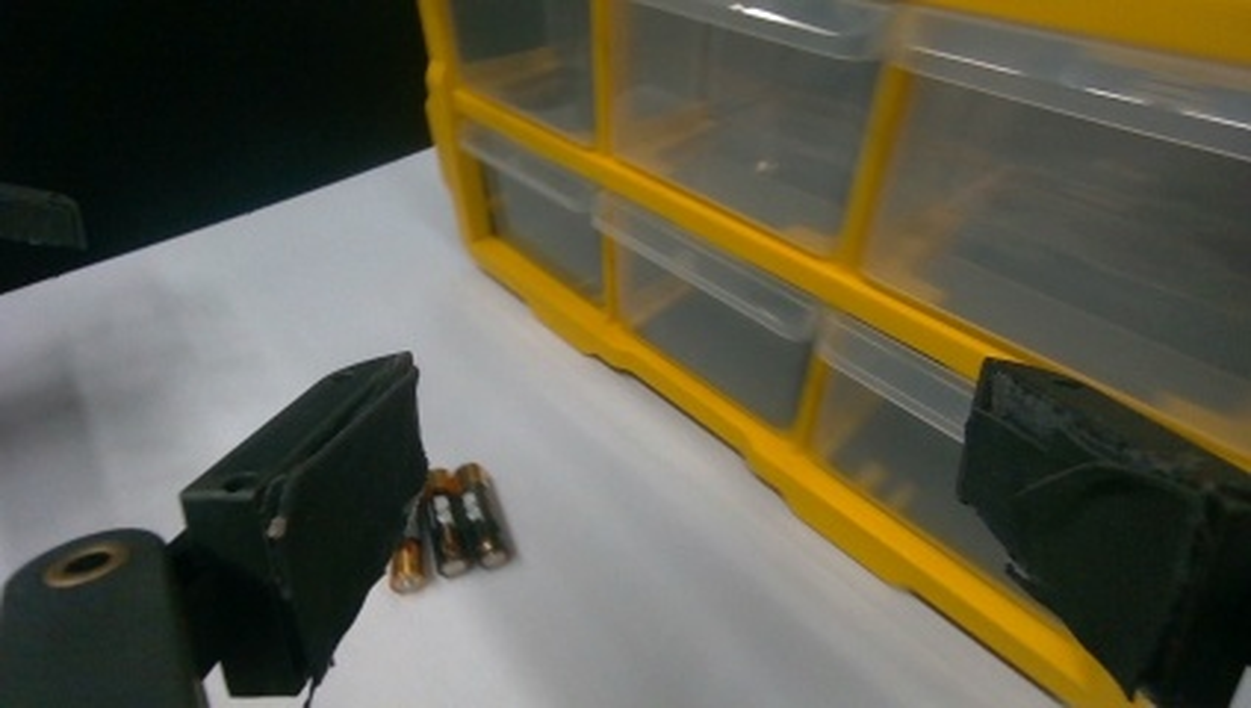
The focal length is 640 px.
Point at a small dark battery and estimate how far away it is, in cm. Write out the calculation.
Location: (488, 538)
Opposite edges: (466, 464), (495, 567)
Size in the image = √((495 - 466)² + (567 - 464)²) = 107 px
Real size ≈ 4.9 cm
Distance = focal length × real size / size in the image = 640 × 4.9 / 107 = 29.3 cm
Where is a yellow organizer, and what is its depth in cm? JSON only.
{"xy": [774, 207], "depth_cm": 22.7}
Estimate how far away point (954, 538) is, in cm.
23.2
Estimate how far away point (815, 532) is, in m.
0.28
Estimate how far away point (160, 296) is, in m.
0.42
